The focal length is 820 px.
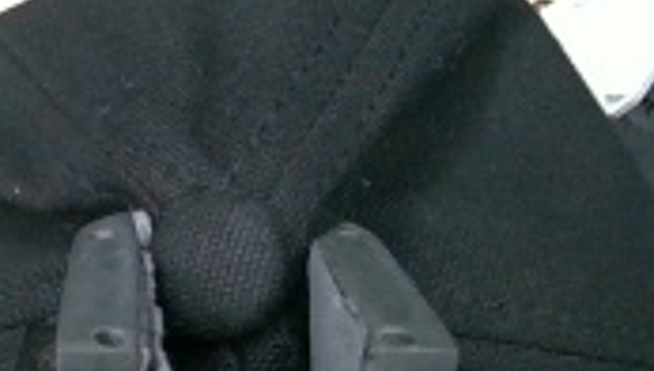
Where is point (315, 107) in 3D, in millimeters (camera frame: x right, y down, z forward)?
(-2, -11, 123)

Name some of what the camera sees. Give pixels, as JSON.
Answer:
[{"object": "cap", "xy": [281, 88]}]

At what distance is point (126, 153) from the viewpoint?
0.116 meters

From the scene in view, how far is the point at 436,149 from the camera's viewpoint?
13.3cm

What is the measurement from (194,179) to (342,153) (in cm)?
2.1

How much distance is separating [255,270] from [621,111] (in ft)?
0.670

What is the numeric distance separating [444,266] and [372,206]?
13 millimetres

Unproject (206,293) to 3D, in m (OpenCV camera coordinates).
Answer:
(-0.015, 0.013, 0.100)

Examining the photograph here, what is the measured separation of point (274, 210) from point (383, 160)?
23mm

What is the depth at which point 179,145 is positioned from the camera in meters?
0.117

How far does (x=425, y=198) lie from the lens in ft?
0.413

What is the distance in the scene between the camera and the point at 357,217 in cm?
11.8

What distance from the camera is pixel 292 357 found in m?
0.106

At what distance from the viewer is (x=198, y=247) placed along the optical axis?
4.00 inches

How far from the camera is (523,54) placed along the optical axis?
0.156m
